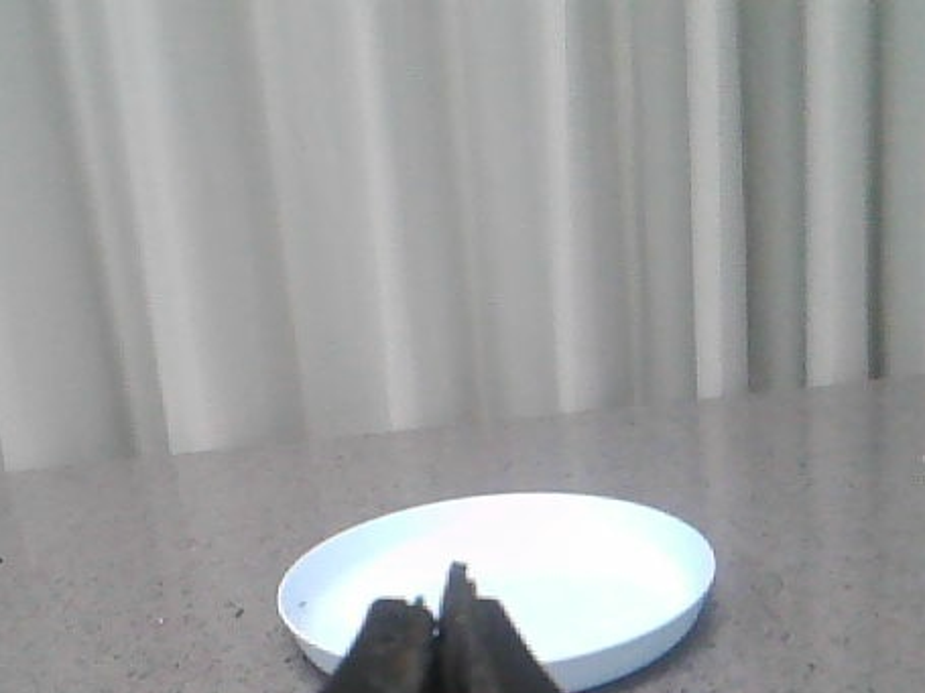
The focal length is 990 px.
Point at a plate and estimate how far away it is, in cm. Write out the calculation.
Pixel: (604, 582)
Edge pixels: (287, 569), (705, 604)
Size in the image = √((705 − 287)² + (604 − 569)²) = 419 px
Real size ≈ 18.5 cm
Depth = focal length × real size ÷ size in the image = 990 × 18.5 ÷ 419 = 43.7 cm
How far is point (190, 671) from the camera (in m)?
0.408
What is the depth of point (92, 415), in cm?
77.8
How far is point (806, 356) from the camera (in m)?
0.790
